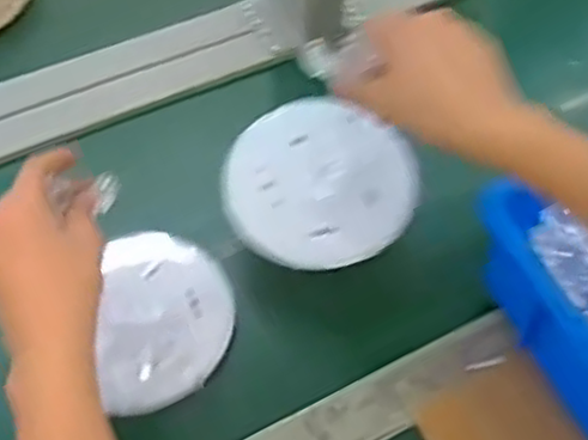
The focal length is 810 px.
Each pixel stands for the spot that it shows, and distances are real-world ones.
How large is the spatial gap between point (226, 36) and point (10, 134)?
237 mm

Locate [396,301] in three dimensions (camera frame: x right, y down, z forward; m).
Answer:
(0.084, 0.067, 0.658)

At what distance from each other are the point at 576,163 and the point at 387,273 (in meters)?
0.301

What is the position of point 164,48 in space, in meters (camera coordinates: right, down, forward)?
(-0.124, -0.165, 0.782)

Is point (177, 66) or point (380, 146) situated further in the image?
point (177, 66)

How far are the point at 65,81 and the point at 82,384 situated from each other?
47.9cm

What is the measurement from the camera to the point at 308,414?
1.673 ft

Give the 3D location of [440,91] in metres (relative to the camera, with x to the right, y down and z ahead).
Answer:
(0.077, -0.068, 0.422)

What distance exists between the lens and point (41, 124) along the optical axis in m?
0.801

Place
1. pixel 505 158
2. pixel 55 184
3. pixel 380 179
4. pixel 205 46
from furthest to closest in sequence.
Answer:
pixel 205 46 → pixel 380 179 → pixel 55 184 → pixel 505 158

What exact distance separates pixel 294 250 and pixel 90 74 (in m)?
0.352

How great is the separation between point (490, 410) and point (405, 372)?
0.058m

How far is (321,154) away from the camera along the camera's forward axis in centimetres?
56.4

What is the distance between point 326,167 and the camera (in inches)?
22.01

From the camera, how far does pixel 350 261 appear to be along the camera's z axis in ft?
1.802

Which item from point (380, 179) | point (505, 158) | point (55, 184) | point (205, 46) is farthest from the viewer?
point (205, 46)

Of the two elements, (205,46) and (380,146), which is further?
(205,46)

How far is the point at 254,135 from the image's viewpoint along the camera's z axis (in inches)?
22.79

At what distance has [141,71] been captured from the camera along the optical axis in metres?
0.788

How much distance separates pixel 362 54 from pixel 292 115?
4.67 inches

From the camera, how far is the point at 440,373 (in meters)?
0.520
